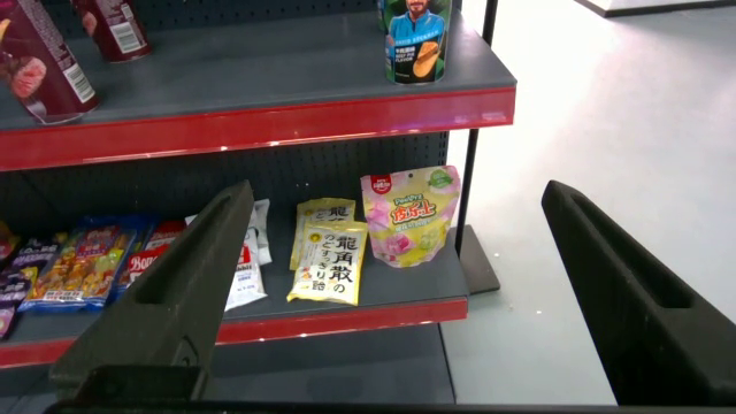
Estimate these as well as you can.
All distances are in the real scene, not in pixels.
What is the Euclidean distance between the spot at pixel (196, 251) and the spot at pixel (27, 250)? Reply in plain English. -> Best guess: 1.019 metres.
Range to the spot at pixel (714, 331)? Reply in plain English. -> Close to 0.073 metres.
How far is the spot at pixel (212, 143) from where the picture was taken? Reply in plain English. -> Maybe 0.397 metres.
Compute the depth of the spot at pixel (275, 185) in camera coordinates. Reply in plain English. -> It's 0.854 metres away.
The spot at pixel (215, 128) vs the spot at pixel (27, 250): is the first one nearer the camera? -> Yes
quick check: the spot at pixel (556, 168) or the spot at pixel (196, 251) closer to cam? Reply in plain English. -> Going with the spot at pixel (196, 251).
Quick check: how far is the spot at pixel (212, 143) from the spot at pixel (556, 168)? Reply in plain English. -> Looks like 1.718 metres.
